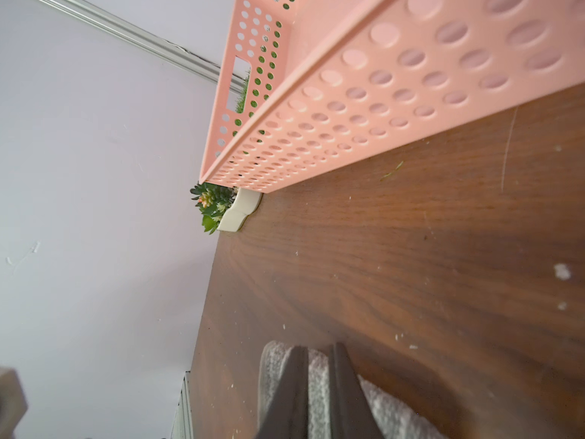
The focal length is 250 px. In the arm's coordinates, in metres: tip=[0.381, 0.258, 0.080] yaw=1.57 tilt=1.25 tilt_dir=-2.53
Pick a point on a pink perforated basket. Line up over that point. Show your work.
Pink perforated basket: at (380, 64)
Going straight down, the gripper lands at: (423, 355)
Offset right in the image ≈ 0.050 m, ignoring height (the point only appears left of the landing spot because of the viewpoint)
Offset up in the image ≈ 0.094 m
Image right, in the arm's axes = (cos(yaw), sin(yaw)) = (cos(1.57), sin(1.57)) = (0.001, 1.000)
Image up, in the arm's axes = (-sin(yaw), cos(yaw)) = (-1.000, 0.001)
Move = offset right × image right + offset up × image up = 0.050 × (0.001, 1.000) + 0.094 × (-1.000, 0.001) = (-0.094, 0.050) m
Target = tip + move = (0.381, 0.258) + (-0.094, 0.050) = (0.287, 0.308) m
Length of the move = √((-0.094)² + 0.050²) = 0.106 m
Lined up before moving (within 0.02 m)? 0.106 ≥ 0.02, so no
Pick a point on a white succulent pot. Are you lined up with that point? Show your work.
White succulent pot: at (247, 201)
Going straight down, the gripper lands at: (423, 355)
Offset right in the image ≈ -0.256 m
Offset up in the image ≈ 0.183 m
Image right, in the arm's axes = (cos(yaw), sin(yaw)) = (cos(1.57), sin(1.57)) = (0.001, 1.000)
Image up, in the arm's axes = (-sin(yaw), cos(yaw)) = (-1.000, 0.001)
Move = offset right × image right + offset up × image up = -0.256 × (0.001, 1.000) + 0.183 × (-1.000, 0.001) = (-0.183, -0.256) m
Target = tip + move = (0.381, 0.258) + (-0.183, -0.256) = (0.198, 0.002) m
Length of the move = √((-0.183)² + (-0.256)²) = 0.315 m
Lined up (within 0.02 m)? 0.315 ≥ 0.02, so no
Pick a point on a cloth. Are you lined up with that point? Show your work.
Cloth: at (401, 424)
Going straight down, the gripper lands at: (423, 355)
Offset right in the image ≈ -0.005 m
Offset up in the image ≈ -0.025 m
Image right, in the arm's axes = (cos(yaw), sin(yaw)) = (cos(1.57), sin(1.57)) = (0.001, 1.000)
Image up, in the arm's axes = (-sin(yaw), cos(yaw)) = (-1.000, 0.001)
Move = offset right × image right + offset up × image up = -0.005 × (0.001, 1.000) + (-0.025) × (-1.000, 0.001) = (0.025, -0.005) m
Target = tip + move = (0.381, 0.258) + (0.025, -0.005) = (0.406, 0.253) m
Length of the move = √(0.025² + (-0.005)²) = 0.025 m
Lined up (within 0.02 m)? 0.025 ≥ 0.02, so no
